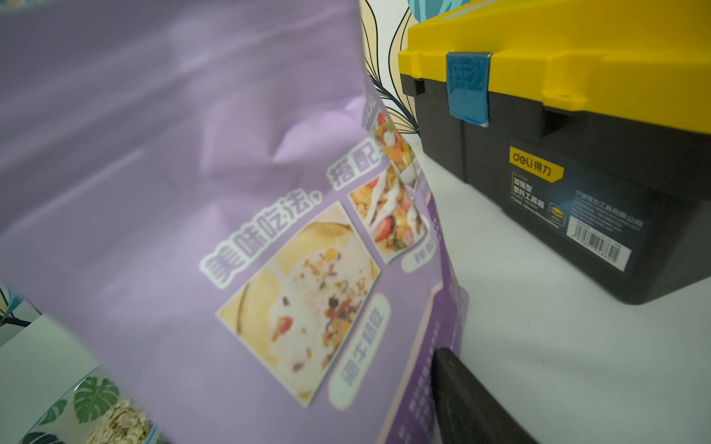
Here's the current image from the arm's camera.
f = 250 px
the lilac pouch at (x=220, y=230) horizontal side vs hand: Left.
